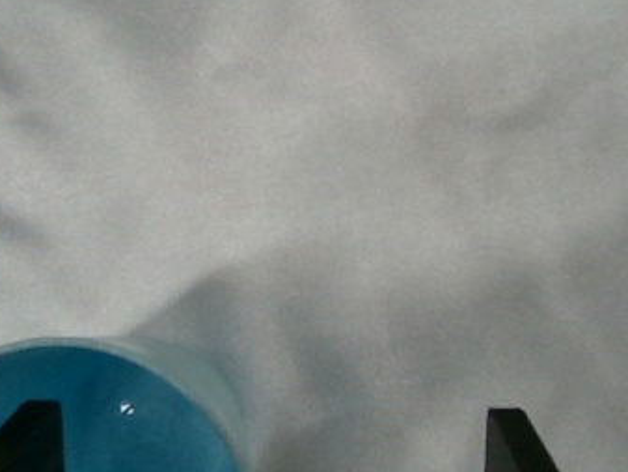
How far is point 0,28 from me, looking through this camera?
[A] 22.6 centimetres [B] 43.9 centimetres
A
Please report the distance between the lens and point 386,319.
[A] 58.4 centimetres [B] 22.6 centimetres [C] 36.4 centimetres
B
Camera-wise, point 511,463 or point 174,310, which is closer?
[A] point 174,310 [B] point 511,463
B
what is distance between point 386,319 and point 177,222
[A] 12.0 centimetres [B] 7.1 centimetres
B
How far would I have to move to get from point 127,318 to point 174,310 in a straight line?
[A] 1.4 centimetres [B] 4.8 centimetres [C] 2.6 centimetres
A
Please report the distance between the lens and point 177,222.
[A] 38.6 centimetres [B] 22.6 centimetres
B
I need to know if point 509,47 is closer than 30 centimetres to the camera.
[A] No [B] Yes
B
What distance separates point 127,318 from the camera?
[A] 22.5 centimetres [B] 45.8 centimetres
A
